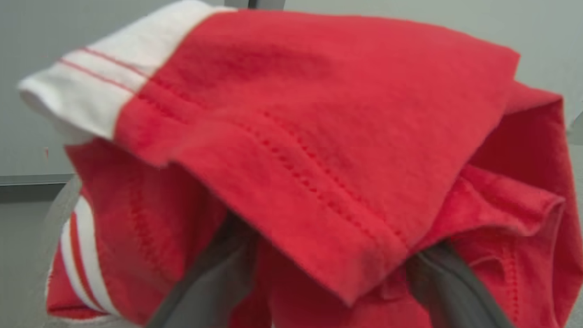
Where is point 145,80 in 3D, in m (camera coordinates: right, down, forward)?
(-0.033, -0.019, 0.080)

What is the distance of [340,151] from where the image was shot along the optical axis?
0.237 feet

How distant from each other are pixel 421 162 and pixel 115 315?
12.3 cm

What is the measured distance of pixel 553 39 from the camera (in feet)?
2.33

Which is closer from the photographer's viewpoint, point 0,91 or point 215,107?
point 215,107

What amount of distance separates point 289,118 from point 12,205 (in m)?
0.69

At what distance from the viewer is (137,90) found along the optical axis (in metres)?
0.08

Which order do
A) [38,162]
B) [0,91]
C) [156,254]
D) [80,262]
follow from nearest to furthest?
[156,254], [80,262], [0,91], [38,162]

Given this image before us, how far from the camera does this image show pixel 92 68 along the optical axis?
0.262 feet

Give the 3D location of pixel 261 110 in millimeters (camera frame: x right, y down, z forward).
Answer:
(-6, -11, 75)

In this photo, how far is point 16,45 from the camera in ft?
1.43

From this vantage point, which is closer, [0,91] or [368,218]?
[368,218]

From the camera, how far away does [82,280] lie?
0.12 meters

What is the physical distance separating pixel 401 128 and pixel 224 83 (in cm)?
4.2

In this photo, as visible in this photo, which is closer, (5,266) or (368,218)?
(368,218)

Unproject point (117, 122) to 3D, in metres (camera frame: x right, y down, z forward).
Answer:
(-0.038, -0.009, 0.077)

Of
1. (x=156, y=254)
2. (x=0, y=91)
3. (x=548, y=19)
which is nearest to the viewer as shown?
(x=156, y=254)

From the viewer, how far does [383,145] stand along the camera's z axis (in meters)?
0.07

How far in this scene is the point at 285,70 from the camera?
0.271ft

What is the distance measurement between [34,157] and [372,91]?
620 mm

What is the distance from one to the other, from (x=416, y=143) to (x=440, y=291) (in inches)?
1.29

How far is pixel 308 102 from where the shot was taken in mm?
75

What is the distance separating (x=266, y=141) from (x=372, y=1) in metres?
0.55
